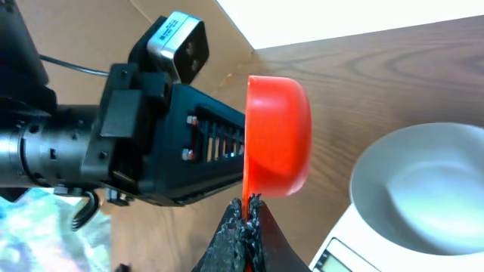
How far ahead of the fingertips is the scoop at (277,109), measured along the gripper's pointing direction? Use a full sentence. The approach depth from the fingertips to the scoop at (277,109) is about 0.025 m.
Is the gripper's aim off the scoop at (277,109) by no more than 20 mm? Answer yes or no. No.
